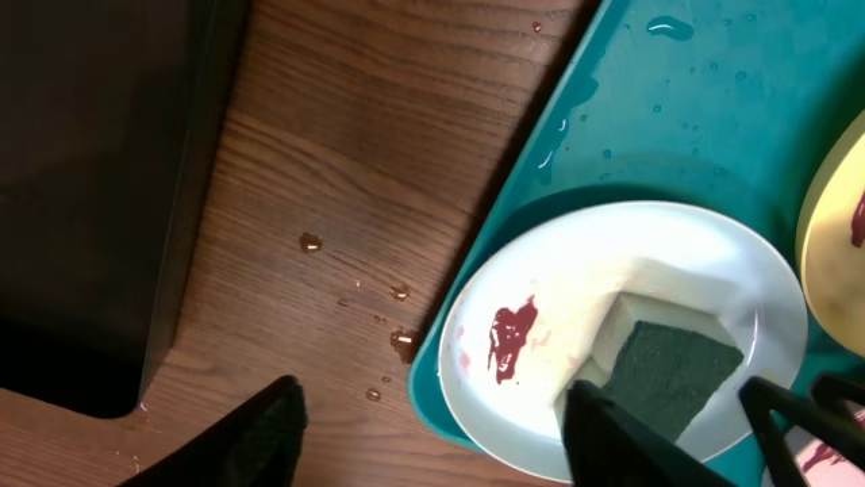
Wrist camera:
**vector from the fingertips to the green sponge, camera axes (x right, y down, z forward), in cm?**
(11.9, 2.5, 11.9)

